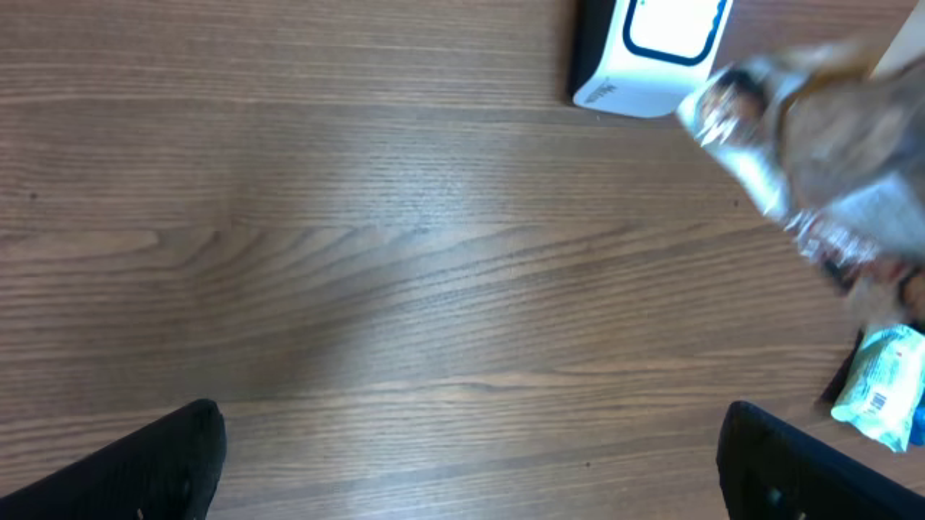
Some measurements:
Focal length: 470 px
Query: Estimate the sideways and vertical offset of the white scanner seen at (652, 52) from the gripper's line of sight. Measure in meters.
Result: Right 0.132 metres, up 0.060 metres.
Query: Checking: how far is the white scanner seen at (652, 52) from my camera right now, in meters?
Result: 0.329 metres.
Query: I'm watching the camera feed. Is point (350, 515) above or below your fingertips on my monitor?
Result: Below.
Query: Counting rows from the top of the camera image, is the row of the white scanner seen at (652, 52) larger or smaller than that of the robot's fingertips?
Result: Smaller.
